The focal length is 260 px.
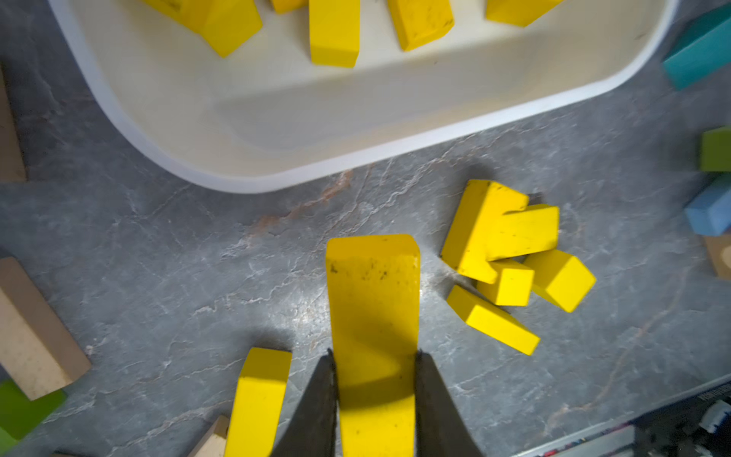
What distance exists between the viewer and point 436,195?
183 millimetres

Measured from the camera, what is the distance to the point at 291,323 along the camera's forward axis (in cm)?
18.2

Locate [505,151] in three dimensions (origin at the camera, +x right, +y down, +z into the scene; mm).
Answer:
(99, -50, 186)

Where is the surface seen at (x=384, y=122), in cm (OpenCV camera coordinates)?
(1.0, -6.2, 16.6)

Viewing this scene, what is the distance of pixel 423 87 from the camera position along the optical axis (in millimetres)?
165

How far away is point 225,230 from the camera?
6.42 inches

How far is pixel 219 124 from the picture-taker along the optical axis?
147 millimetres

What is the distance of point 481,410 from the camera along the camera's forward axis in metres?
0.22

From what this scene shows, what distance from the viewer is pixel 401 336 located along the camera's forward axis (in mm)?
80

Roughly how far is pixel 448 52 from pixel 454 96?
0.081ft

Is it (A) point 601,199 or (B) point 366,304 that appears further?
(A) point 601,199

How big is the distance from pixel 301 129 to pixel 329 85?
3.0 cm

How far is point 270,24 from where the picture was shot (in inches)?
5.67

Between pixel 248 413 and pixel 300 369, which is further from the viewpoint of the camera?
pixel 300 369

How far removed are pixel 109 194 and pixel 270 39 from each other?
126 mm

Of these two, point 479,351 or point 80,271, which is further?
point 479,351

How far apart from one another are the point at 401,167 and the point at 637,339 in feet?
0.91

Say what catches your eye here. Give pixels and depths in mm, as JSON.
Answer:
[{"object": "long yellow block", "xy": [374, 301], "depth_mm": 76}]
